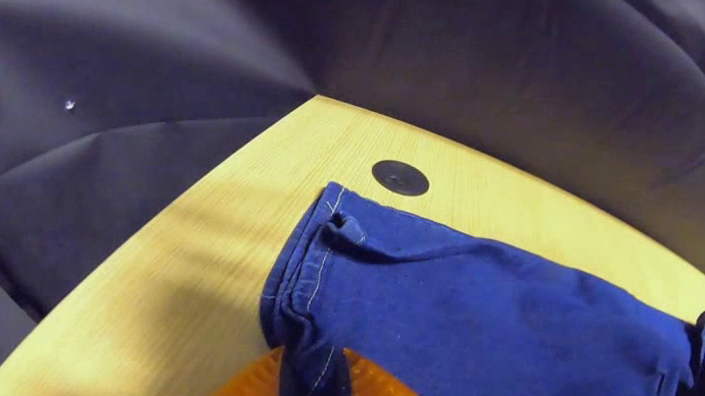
Report the depth value at the spot at pixel (381, 136). 34.8 cm
What distance is the spot at pixel (470, 127) from the camera at? 35.1 cm
the spot at pixel (335, 31) further than 40 cm from cam
True or false? false
From the viewpoint of this shot, is the spot at pixel (389, 122) under 30 cm away? True or false? false
distance from camera to the spot at pixel (139, 49)? 28.1 cm
